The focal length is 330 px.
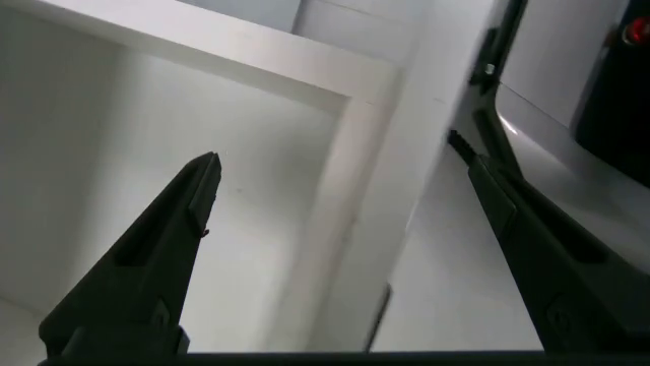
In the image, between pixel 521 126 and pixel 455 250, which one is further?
pixel 455 250

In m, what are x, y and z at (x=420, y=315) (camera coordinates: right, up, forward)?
(0.185, -0.242, 0.648)

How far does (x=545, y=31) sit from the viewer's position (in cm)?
37.6

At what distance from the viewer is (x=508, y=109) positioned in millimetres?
396

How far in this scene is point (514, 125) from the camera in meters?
0.397

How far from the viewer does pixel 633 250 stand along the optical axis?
0.403 meters

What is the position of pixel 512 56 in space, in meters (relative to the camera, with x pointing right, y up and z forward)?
(0.216, 0.157, 0.382)

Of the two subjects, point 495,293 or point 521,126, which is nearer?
point 521,126

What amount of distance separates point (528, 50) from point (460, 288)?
1.497ft

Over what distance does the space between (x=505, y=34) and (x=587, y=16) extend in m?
0.082

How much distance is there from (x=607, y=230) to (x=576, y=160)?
0.315 feet

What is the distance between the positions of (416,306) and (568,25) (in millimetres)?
504

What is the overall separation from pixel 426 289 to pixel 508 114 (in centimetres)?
38.1

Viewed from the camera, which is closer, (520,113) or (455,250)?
(520,113)

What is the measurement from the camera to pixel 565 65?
0.378 m

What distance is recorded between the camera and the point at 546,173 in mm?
395

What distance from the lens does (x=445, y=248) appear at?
659mm

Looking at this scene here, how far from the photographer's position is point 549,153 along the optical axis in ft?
1.288

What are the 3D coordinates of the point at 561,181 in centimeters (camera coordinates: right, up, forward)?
(28.0, 1.3, 39.4)

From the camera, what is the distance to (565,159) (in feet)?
1.284

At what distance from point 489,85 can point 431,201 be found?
0.262m
